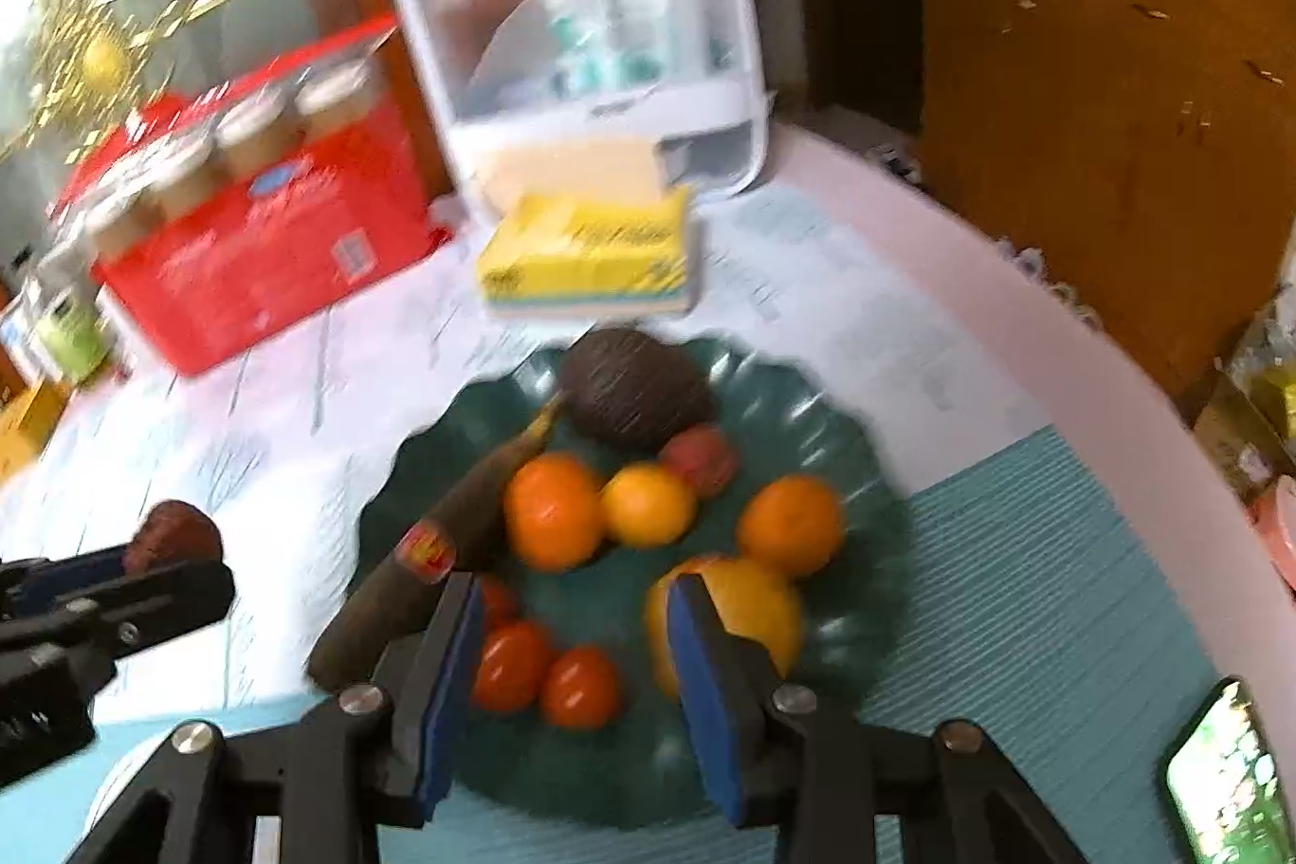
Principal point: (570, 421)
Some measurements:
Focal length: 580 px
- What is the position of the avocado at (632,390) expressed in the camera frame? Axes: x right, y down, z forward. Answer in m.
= [0.025, -0.020, 0.248]
